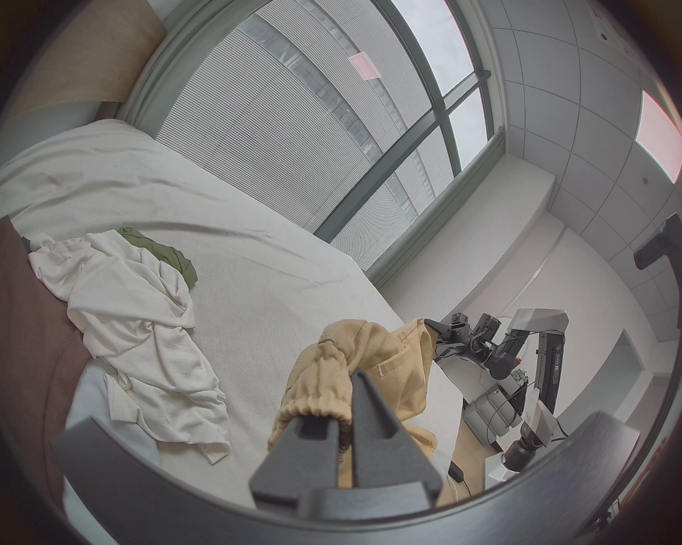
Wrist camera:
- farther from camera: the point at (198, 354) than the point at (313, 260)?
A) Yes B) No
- B)
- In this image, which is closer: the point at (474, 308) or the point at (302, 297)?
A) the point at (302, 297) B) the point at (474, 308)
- A)
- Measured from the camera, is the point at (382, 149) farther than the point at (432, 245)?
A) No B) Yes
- A)
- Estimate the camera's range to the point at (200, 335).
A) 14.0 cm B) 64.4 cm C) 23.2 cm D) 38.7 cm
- C)
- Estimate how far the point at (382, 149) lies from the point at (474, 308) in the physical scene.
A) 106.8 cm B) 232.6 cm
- B)
